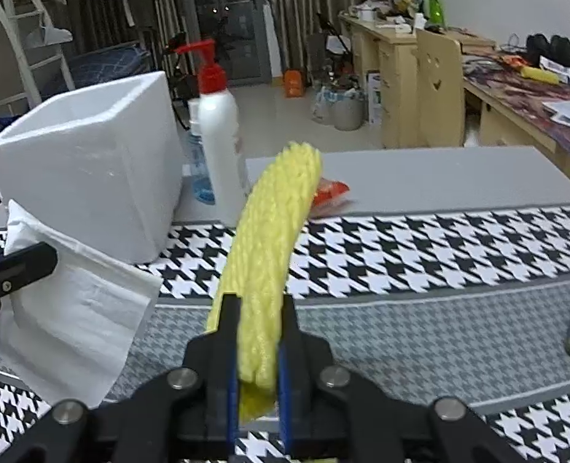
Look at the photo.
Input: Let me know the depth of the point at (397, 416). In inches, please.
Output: Roughly 2.7 inches.
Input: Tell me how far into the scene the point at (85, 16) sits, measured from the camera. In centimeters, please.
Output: Roughly 313.2 centimeters.
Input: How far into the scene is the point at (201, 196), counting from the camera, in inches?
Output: Roughly 18.3 inches.
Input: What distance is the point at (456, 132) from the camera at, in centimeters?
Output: Roughly 100.4 centimeters.
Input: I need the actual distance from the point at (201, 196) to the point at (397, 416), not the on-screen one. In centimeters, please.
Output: Roughly 42.6 centimeters.
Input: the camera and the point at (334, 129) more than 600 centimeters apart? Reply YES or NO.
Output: NO.
